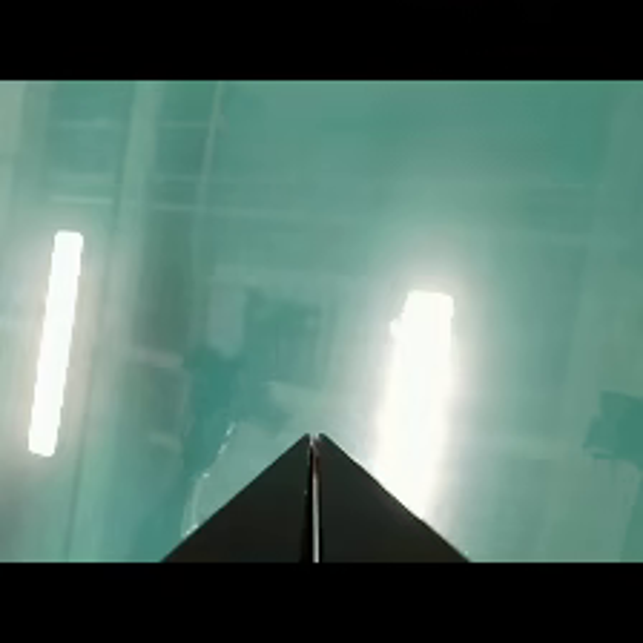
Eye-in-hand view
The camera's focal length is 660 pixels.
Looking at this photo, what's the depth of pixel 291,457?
0.150 m

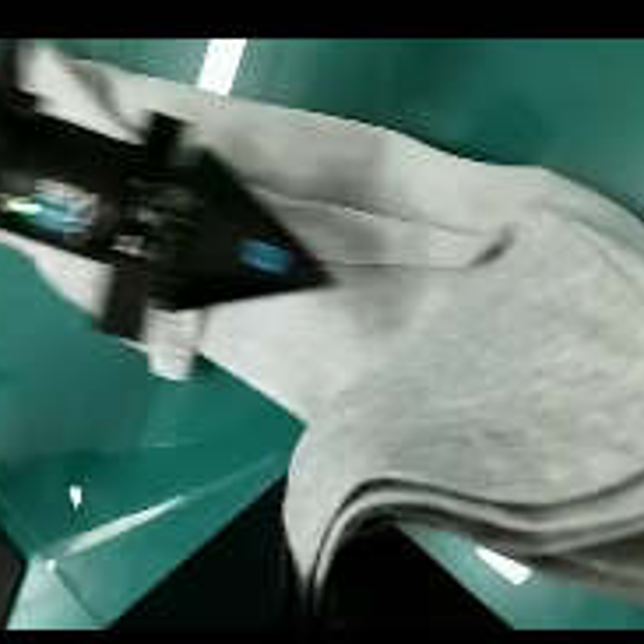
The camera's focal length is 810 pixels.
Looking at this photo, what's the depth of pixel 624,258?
0.294 m

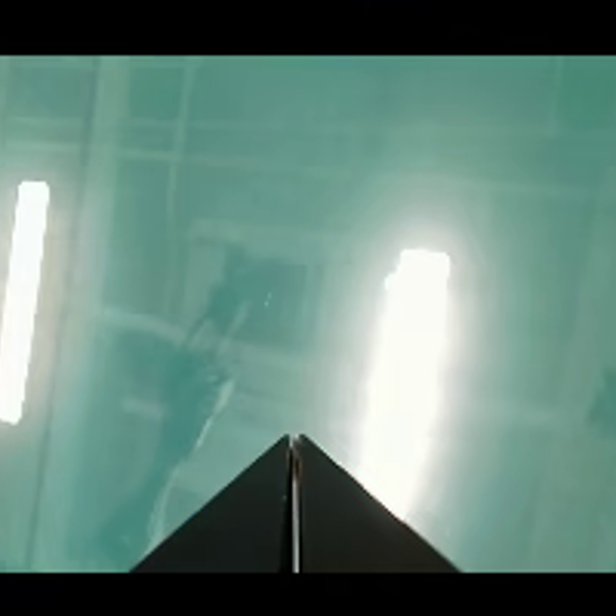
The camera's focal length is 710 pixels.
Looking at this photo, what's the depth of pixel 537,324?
0.389 m

